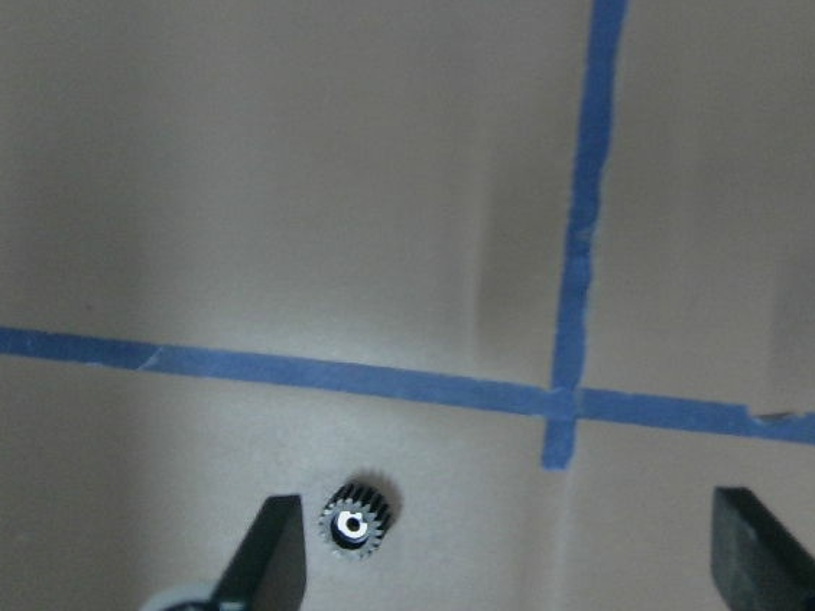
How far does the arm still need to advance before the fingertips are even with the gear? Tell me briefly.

6 cm ahead.

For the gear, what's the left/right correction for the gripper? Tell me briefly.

4 cm left, more or less.

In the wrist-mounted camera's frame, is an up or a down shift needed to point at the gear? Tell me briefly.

Nudge it down.

